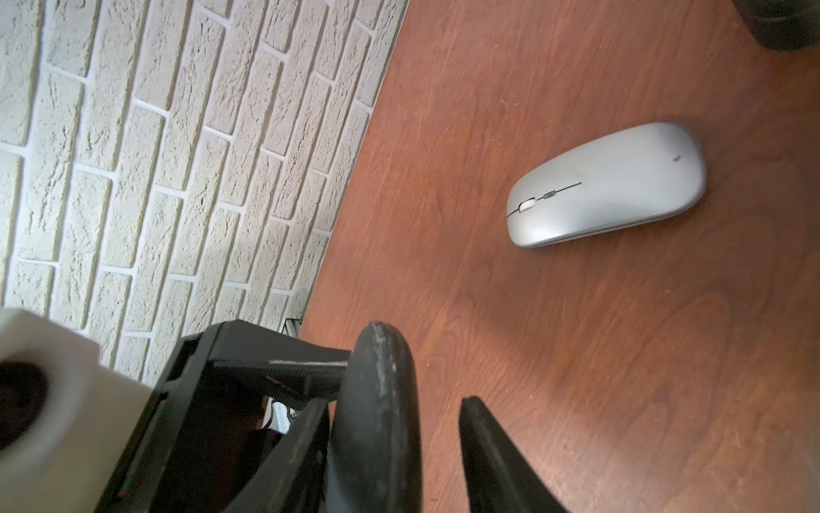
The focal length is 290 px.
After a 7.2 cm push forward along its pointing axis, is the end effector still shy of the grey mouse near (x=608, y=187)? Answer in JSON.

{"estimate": true}

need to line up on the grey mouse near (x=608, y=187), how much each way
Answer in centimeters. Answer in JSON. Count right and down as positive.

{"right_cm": 14, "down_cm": -4}

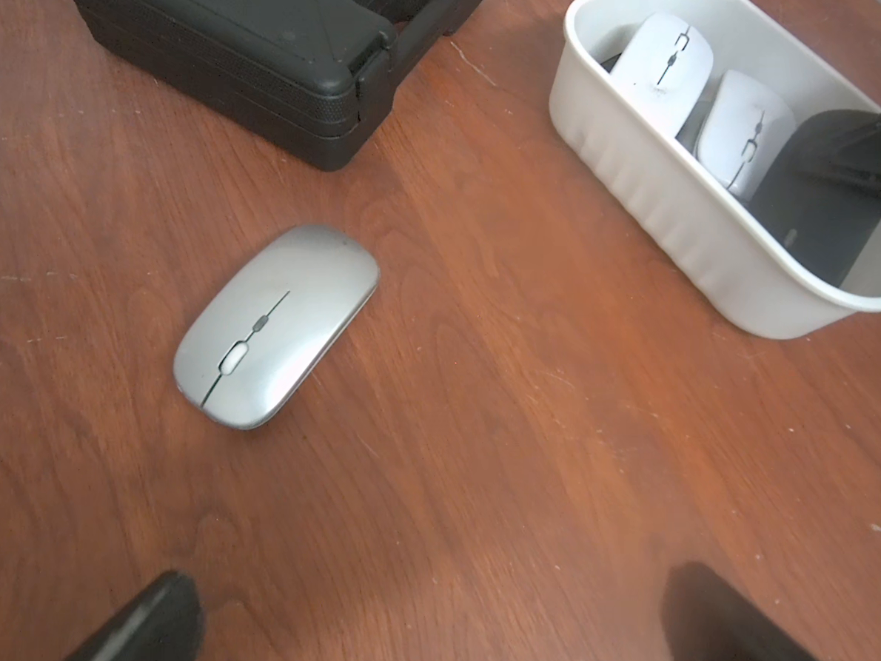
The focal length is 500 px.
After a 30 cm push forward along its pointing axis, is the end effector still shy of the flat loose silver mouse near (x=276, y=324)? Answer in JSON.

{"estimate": false}

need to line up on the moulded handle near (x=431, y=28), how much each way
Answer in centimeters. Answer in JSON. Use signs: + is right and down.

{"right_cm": 0, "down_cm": -9}

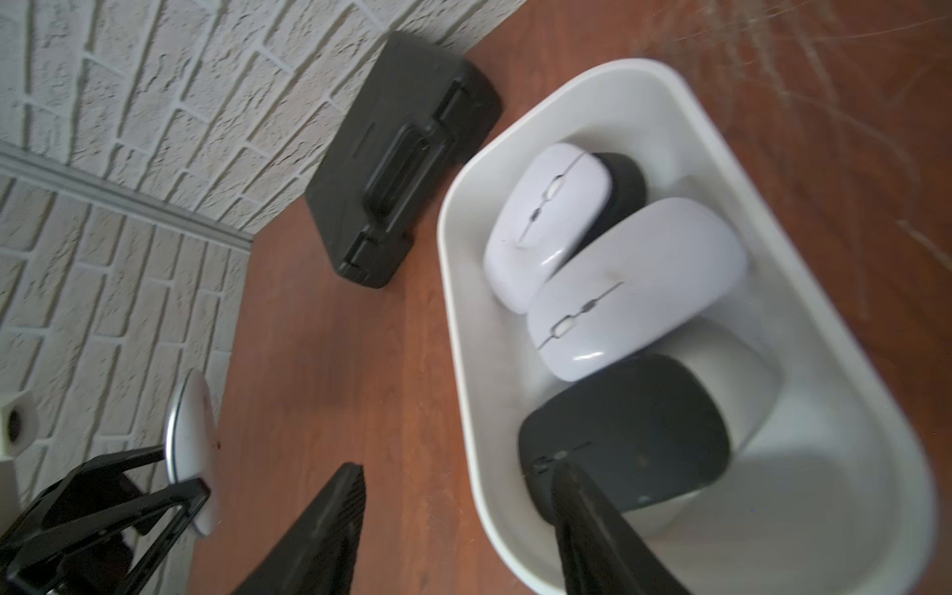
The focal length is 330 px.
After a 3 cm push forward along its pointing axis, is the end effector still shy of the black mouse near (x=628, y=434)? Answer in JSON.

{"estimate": true}

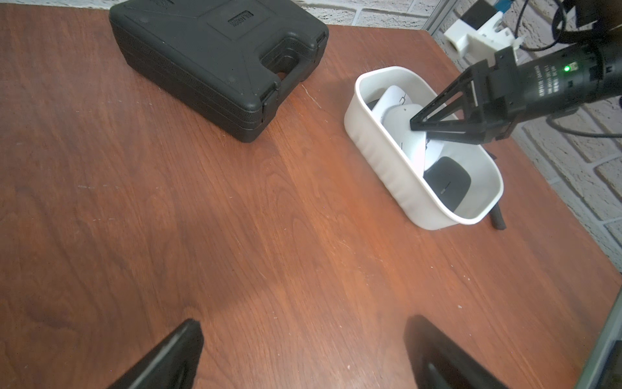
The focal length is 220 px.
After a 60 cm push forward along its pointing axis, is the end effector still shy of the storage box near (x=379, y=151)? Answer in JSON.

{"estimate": false}

